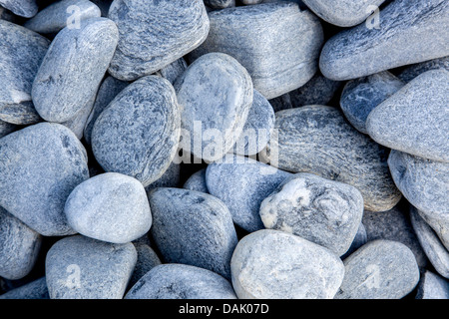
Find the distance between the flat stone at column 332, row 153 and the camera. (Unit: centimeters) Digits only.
53.0

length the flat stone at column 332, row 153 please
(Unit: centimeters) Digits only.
12.0

